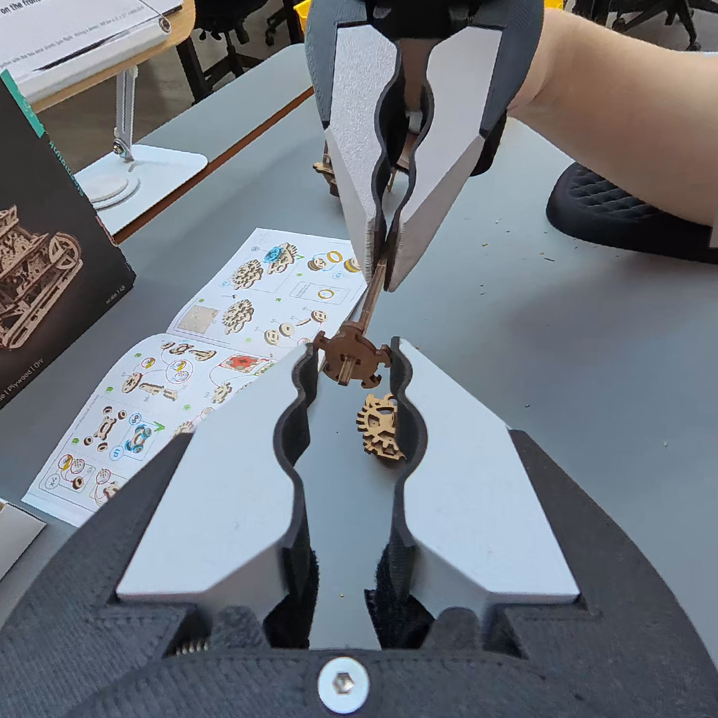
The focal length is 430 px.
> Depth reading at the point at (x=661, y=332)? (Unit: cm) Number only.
30.3
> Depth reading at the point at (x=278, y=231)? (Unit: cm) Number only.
43.9
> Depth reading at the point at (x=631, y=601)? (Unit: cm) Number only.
6.0
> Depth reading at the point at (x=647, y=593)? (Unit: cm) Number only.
6.1
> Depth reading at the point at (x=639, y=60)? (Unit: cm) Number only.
27.1
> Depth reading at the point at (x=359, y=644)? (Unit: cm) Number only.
19.7
